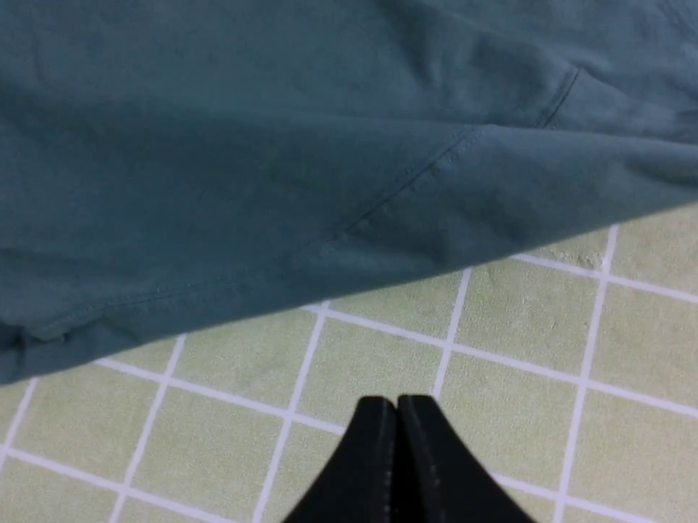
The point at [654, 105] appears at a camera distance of twenty-five centimetres.
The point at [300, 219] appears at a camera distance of twenty-four centimetres.
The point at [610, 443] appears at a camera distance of twenty-two centimetres.
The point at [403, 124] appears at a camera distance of twenty-three centimetres.
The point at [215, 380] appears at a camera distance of twenty-four centimetres.
